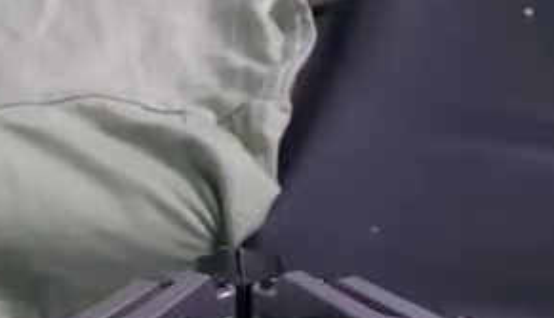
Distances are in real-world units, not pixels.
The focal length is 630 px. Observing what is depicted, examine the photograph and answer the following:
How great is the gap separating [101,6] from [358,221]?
194 millimetres

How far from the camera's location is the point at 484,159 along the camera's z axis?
307 millimetres

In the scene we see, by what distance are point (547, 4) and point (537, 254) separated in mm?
210

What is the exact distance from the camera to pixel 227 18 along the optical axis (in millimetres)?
355

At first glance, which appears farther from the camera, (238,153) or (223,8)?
(223,8)

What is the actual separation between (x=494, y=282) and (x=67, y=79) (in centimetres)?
21.3

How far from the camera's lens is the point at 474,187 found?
293mm

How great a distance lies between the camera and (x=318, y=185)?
0.928 feet

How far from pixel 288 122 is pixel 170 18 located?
10.1 centimetres

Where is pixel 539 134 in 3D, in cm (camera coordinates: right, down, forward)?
(12.9, -1.3, 32.6)

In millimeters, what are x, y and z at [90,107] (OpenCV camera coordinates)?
(-88, -24, 287)

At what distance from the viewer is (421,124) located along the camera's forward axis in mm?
320

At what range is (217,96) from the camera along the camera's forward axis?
314 mm

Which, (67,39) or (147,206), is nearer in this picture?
(147,206)

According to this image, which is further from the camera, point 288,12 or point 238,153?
point 288,12

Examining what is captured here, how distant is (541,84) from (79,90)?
0.808 feet

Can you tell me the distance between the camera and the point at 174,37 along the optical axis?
1.115 feet

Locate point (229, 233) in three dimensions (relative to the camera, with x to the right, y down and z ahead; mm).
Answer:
(-20, 30, 255)

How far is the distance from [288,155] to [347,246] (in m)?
0.055

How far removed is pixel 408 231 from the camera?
0.272 meters

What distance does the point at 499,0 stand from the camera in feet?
1.357
